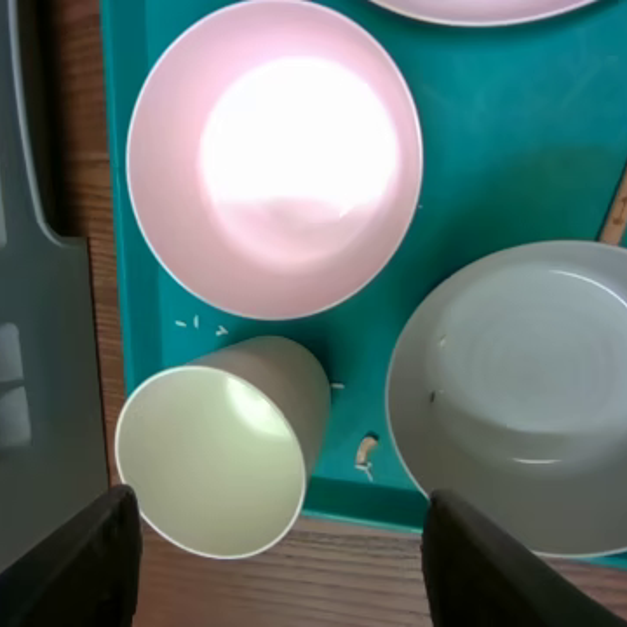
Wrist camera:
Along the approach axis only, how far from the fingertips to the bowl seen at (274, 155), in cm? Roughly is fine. 19 centimetres.
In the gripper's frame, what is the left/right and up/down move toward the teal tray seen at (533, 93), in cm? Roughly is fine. 10 centimetres right, 6 centimetres up.
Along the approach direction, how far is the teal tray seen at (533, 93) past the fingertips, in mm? 169 millimetres.
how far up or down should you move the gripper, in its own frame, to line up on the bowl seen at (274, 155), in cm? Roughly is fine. 3 centimetres up.
